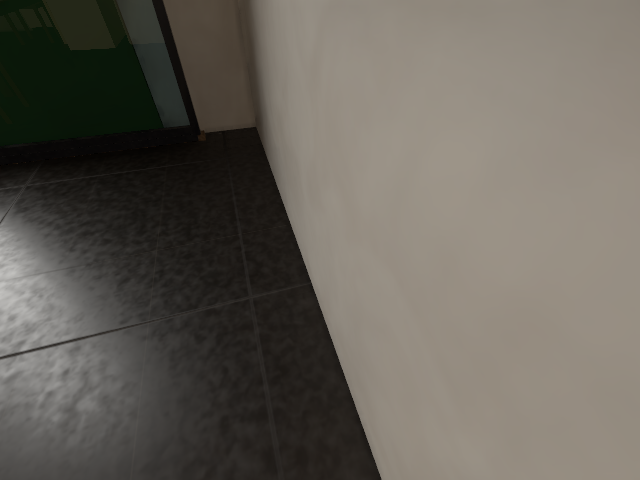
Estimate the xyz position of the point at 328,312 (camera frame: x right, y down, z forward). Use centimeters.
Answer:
(3.5, 29.7, 119.4)

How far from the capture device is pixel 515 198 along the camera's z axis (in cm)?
26.2

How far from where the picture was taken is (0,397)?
1.07 m

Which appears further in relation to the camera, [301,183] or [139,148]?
[139,148]

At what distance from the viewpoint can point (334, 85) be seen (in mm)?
625

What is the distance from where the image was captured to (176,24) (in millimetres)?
2041

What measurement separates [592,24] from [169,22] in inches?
95.59

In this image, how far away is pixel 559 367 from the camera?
0.25m

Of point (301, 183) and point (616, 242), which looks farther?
point (301, 183)

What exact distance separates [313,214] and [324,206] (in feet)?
0.60

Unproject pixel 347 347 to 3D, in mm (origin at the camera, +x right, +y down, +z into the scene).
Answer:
(94, 368, 998)

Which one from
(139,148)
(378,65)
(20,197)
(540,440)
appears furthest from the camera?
(139,148)

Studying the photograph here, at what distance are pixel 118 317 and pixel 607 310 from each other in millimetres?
1585

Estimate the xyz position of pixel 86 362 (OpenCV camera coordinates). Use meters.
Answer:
(-0.931, 0.488, 1.163)

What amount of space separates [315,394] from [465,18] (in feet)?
3.75

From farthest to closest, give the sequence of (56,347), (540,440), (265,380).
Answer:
(56,347)
(265,380)
(540,440)

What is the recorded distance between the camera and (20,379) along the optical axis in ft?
3.66

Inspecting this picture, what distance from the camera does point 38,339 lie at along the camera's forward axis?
1.23 metres

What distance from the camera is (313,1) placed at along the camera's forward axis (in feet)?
2.11

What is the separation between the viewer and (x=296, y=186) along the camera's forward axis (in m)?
1.31

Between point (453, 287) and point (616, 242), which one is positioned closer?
point (616, 242)

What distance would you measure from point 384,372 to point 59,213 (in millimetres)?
2134

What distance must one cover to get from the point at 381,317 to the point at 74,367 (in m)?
1.26
